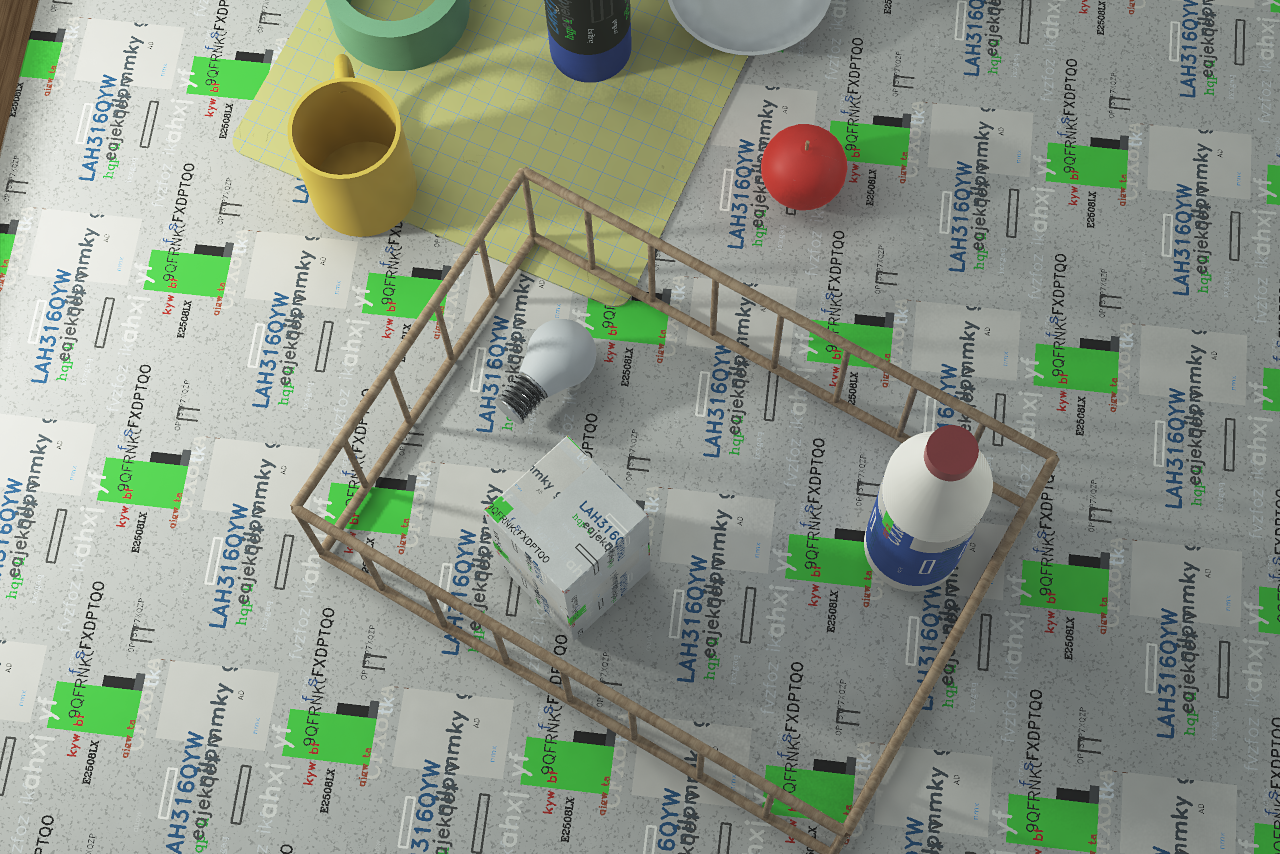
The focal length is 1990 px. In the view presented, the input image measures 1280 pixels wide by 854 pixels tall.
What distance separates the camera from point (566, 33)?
4.553ft

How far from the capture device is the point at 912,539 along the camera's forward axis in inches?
47.69

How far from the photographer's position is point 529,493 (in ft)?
3.969

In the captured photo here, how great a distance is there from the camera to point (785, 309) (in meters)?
1.267

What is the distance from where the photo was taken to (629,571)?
4.200 feet

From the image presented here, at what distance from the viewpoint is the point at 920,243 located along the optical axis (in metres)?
1.403

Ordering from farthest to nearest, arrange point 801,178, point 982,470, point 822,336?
point 801,178 → point 822,336 → point 982,470

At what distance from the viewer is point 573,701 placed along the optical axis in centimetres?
128.9

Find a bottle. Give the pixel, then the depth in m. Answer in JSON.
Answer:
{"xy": [927, 508], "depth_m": 1.174}

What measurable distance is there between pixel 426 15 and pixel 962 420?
1.553ft

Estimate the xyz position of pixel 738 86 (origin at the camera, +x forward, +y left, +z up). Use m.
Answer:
(1.446, -0.072, 0.248)

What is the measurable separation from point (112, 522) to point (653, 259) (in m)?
0.406

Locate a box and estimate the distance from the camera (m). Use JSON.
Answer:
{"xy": [570, 537], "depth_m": 1.200}

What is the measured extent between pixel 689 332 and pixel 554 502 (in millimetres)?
226

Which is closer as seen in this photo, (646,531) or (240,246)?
(646,531)

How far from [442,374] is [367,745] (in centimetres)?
25.7

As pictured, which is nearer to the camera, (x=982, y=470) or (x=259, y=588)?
(x=982, y=470)

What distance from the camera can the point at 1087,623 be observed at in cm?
131.2

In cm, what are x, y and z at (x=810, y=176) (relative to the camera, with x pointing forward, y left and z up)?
(136.6, -11.7, 17.2)
